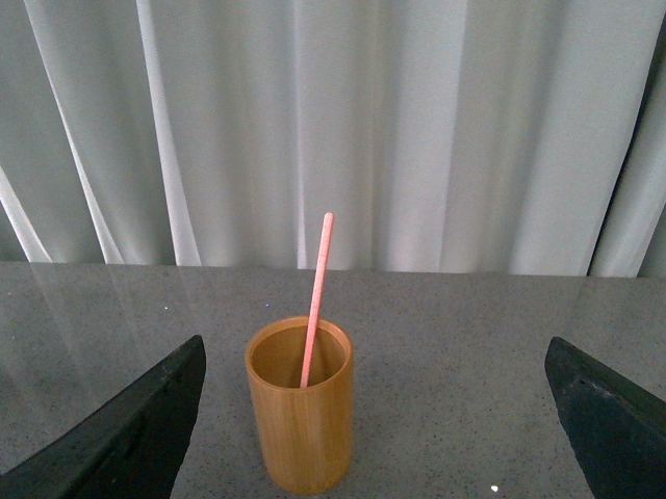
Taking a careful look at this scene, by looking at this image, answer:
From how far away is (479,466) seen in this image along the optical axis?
1.208ft

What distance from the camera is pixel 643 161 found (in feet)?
1.759

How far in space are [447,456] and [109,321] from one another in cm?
45.6

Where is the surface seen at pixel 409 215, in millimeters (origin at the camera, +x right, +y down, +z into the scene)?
(113, -58, 615)

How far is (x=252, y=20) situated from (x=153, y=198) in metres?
0.305

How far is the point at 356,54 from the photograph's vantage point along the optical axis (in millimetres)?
501

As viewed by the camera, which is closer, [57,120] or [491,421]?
[491,421]

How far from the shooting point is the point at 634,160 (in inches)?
21.43

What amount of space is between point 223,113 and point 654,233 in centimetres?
63.8

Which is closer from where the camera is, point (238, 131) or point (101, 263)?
point (238, 131)

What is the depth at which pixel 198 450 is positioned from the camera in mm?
387

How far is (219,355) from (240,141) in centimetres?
29.5

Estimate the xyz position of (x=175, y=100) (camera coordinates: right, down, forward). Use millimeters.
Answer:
(-202, -198, 527)

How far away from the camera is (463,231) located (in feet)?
2.031

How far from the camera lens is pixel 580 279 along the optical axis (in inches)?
25.08

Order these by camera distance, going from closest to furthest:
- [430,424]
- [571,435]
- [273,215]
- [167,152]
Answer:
[571,435]
[430,424]
[167,152]
[273,215]

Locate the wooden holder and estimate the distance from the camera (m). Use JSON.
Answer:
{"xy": [300, 438], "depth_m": 0.306}

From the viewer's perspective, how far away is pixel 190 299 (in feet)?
1.964
